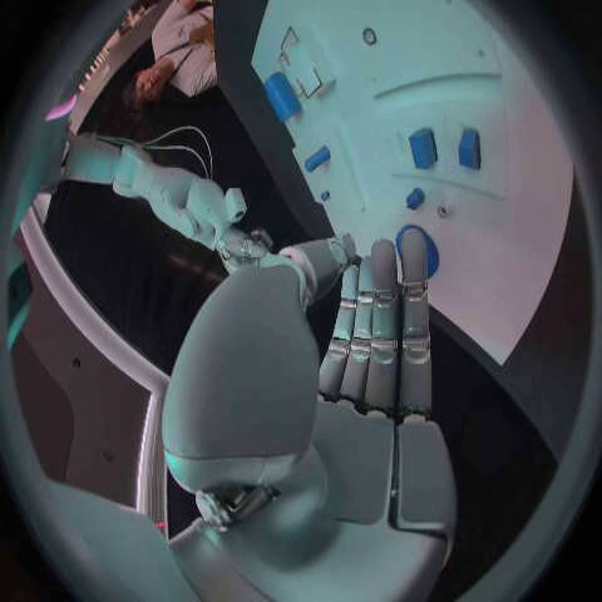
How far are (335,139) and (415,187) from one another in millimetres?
123

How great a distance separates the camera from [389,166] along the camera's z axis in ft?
0.472

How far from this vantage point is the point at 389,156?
13.5 centimetres

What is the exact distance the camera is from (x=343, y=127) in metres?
0.163

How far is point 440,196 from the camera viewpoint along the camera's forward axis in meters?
0.110

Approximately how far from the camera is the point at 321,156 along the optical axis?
0.203 meters

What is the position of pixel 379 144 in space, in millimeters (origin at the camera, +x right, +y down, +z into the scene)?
(79, -130, 136)

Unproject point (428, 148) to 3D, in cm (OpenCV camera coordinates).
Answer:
(9.2, -9.0, 8.4)

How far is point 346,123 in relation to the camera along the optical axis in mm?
154

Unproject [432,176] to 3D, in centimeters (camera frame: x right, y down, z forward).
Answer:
(10.8, -8.4, 10.3)

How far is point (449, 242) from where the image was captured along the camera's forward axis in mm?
130

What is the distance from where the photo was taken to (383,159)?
146 millimetres

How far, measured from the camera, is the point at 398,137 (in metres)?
0.111
